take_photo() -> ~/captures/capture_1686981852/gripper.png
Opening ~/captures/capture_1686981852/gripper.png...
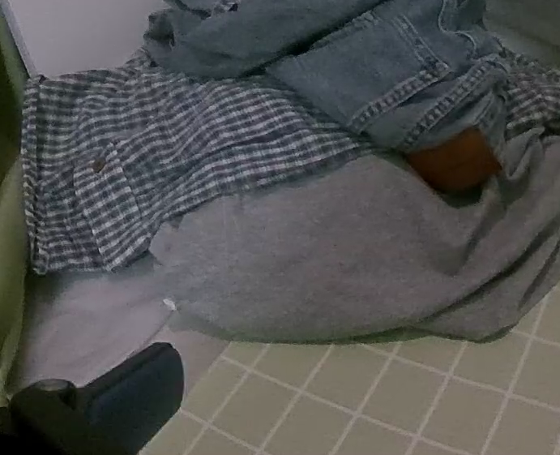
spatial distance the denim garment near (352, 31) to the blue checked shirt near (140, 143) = 7.5 inches.
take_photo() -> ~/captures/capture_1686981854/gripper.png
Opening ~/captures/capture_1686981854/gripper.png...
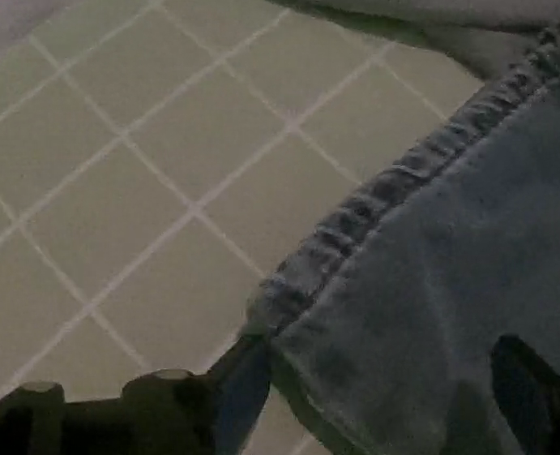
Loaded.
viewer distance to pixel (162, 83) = 8.1 inches.
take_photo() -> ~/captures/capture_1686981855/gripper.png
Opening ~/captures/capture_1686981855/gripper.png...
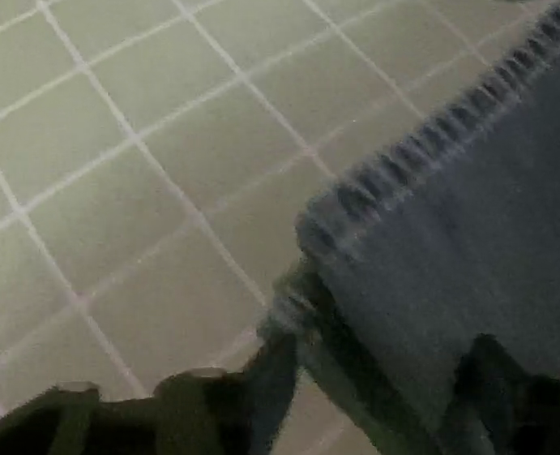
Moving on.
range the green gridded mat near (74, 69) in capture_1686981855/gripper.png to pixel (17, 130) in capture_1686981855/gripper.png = 1.2 inches.
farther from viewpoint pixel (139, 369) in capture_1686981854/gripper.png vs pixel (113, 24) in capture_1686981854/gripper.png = Pixel (113, 24) in capture_1686981854/gripper.png.
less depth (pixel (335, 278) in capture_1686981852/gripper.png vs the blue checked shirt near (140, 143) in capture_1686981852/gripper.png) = Pixel (335, 278) in capture_1686981852/gripper.png.
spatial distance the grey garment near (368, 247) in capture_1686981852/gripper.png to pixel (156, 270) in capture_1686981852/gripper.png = 5.8 inches.
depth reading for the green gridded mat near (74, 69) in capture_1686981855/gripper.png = 8.2 inches.
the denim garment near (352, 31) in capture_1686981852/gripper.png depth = 17.9 inches.
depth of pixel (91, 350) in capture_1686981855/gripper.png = 6.8 inches.
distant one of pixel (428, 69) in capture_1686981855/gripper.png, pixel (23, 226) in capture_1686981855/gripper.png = Pixel (428, 69) in capture_1686981855/gripper.png.
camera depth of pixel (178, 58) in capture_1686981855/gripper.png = 8.6 inches.
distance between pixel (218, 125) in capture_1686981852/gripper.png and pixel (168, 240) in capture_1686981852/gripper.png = 3.9 inches.
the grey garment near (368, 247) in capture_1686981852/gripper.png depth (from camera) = 15.9 inches.
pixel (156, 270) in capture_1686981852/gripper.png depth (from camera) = 16.3 inches.
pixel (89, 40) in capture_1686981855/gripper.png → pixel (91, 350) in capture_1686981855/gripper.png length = 4.5 inches.
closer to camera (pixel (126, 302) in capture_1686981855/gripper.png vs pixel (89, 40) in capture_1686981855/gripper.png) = Pixel (126, 302) in capture_1686981855/gripper.png.
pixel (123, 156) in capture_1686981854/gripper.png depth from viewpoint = 7.7 inches.
